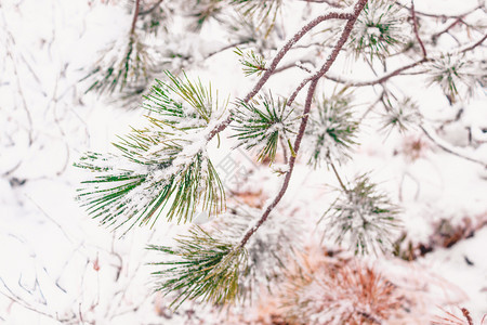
Along the optical axis, pixel [327, 151] is offset behind pixel [167, 183] by 8.4 inches.
The distance between the camera and pixel [317, 115] comes out to 21.0 inches.
The photo places the brown branch at [291, 167] at a depth of 15.9 inches.
From pixel [327, 151] to the brown branch at [291, 167] it is 5.6 inches.
The distance of pixel [191, 254] from pixel [317, 115] is about 11.2 inches.
In this image, the depth of pixel [191, 254] is roughly 16.0 inches.
